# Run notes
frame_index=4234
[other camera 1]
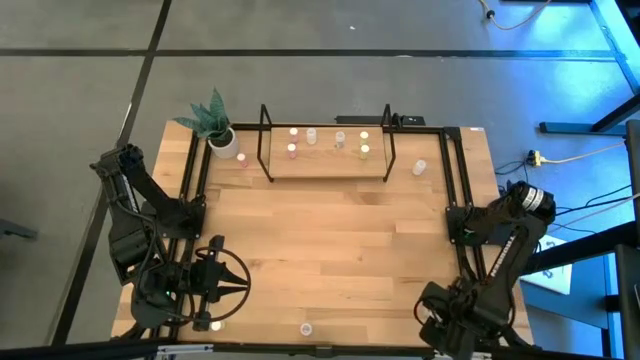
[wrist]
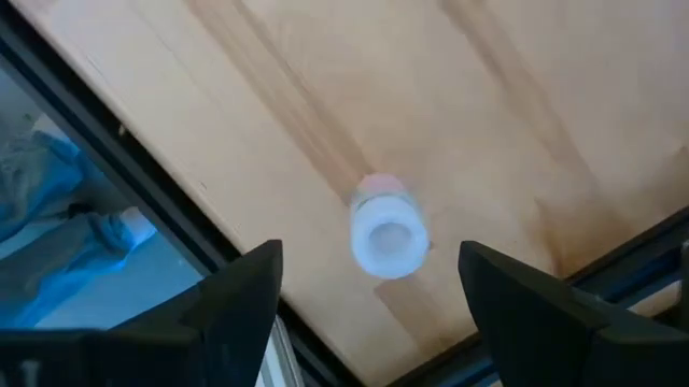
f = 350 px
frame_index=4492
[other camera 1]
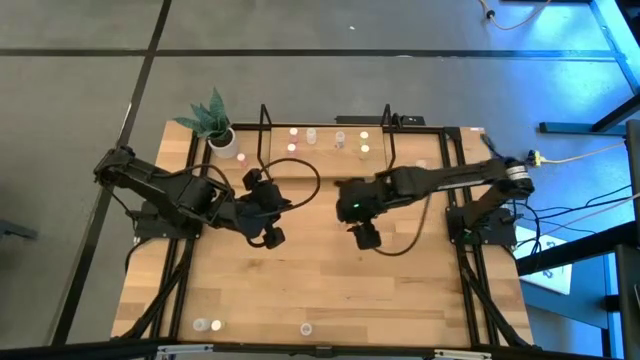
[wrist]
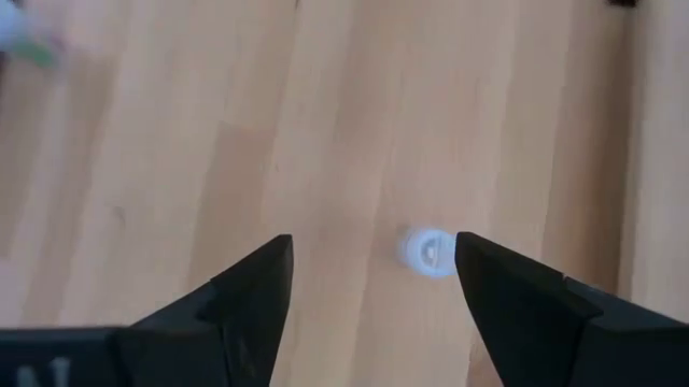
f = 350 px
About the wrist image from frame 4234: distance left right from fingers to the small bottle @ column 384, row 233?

right: 0.8 cm

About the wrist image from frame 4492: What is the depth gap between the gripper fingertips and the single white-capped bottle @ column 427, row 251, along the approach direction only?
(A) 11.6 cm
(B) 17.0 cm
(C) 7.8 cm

A

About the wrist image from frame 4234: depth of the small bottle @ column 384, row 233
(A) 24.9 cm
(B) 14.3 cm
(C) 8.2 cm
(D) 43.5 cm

B

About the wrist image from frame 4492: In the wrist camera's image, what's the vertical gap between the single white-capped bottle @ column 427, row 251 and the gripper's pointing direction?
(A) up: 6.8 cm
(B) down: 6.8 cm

B

